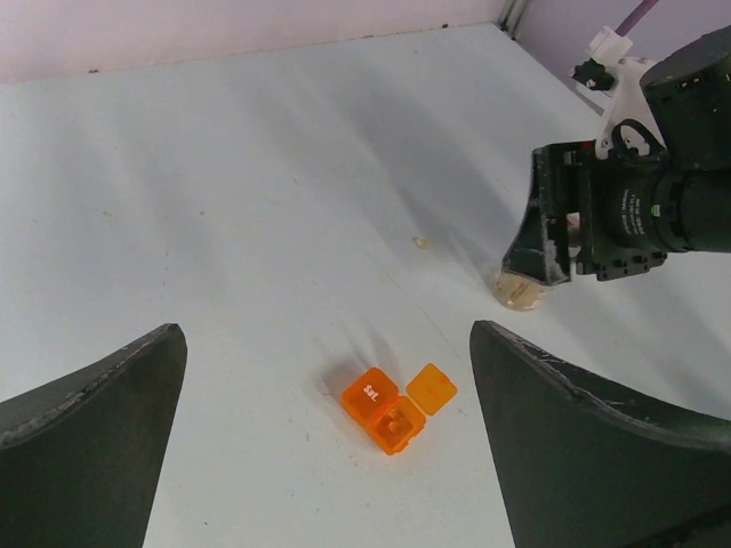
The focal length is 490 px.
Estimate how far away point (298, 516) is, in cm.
33.0
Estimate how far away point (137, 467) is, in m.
0.11
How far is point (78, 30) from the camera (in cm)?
55.1
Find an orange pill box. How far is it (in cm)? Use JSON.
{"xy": [384, 411], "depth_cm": 36.0}
